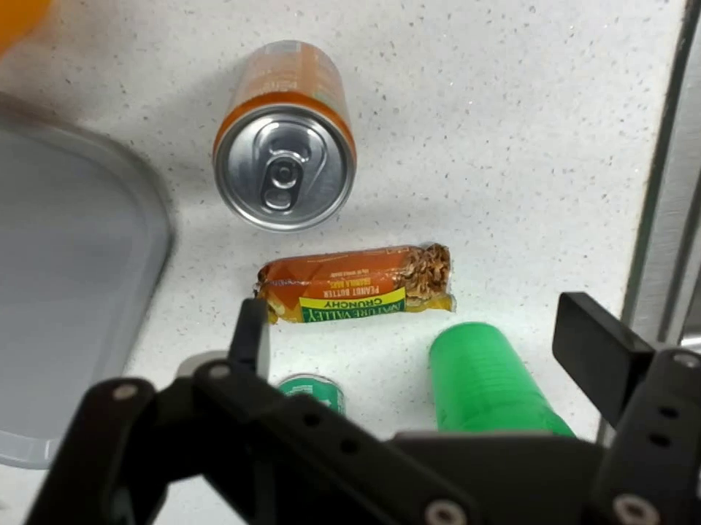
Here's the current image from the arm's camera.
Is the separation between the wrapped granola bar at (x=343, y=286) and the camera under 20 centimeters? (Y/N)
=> N.
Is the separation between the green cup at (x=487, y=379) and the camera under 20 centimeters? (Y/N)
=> N.
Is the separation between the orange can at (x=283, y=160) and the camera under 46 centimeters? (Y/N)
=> Y.
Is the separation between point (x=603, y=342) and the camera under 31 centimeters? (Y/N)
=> Y.
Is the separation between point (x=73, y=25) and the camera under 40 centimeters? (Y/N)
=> Y.
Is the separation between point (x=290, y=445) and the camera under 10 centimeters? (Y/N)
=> Y.
